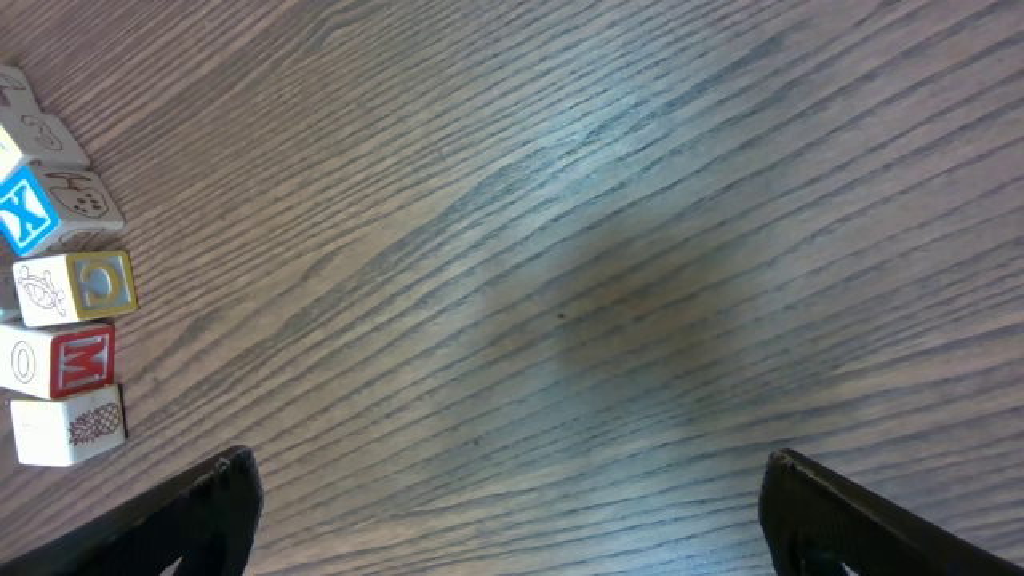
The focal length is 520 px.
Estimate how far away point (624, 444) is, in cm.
20.7
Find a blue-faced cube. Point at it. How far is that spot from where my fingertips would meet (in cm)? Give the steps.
Where the fingertips would meet: at (506, 476), depth: about 9.5 cm
Blue-faced cube: at (61, 216), depth: about 21.9 cm
Forward = object depth - fingertip depth = 21.9 - 9.5 = 12.4 cm
Right of the fingertips: about -19.0 cm
Down from the fingertips: about -6.4 cm
Straight-line distance = sqrt(forward^2 + right^2 + down^2) = sqrt(12.4^2 + (-19.0)^2 + (-6.4)^2) = 23.6 cm
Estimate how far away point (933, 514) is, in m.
0.185
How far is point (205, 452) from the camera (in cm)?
25.2
